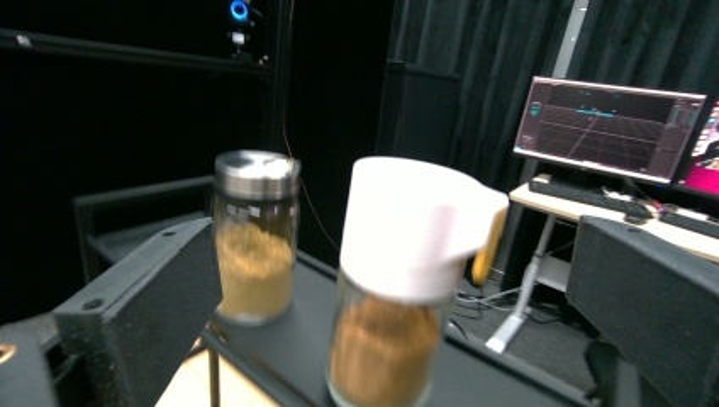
Prompt: Going by depth from the camera, is the surface at (x=709, y=234) the nearer one relative to the surface at (x=618, y=22)? (Y/N)
Response: Y

Prompt: From where the camera is, is the surface at (x=56, y=282) the more distant one compared to the surface at (x=501, y=346)? (Y/N)
Response: N

Prompt: Give me the depth of the surface at (x=87, y=24). Use m. A rough figure will do. Number only.
Response: 1.0

Prompt: I want the one farther from the camera, the surface at (x=321, y=209) or the surface at (x=175, y=80).
Response: surface at (x=321, y=209)

Prompt: What distance is there between the surface at (x=175, y=80) and the surface at (x=87, y=24) in m? A rough figure will do. Number only.
Response: 0.3

